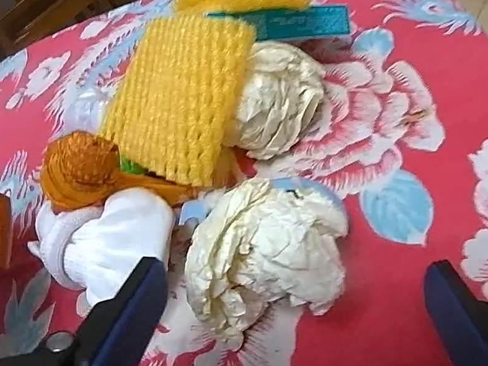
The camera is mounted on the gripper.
A ruler laid along the crumpled cream paper ball at (265, 250) would read about 63 millimeters.
From the viewpoint of this photo, the crumpled cream paper ball at (265, 250) is 121 millimeters away.
The physical width of the crumpled cream paper ball at (265, 250) comes out to 45 millimeters.
